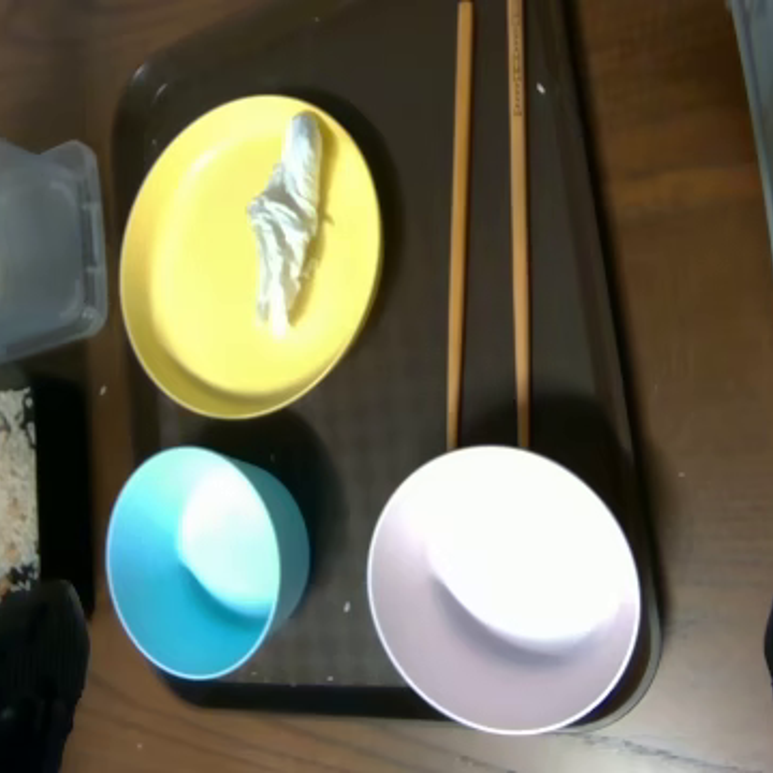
In this wrist camera shot, should the plate at pixel (235, 372) be moved to the right or to the left to line up with the gripper? Format: JSON
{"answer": "right"}
Sideways direction to move the gripper toward the light blue bowl at pixel (196, 632)? Format: JSON
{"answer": "left"}
Vertical direction only, in the image: which way is the light blue bowl at pixel (196, 632) from the plate at pixel (235, 372), up or down? Format: JSON
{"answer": "down"}
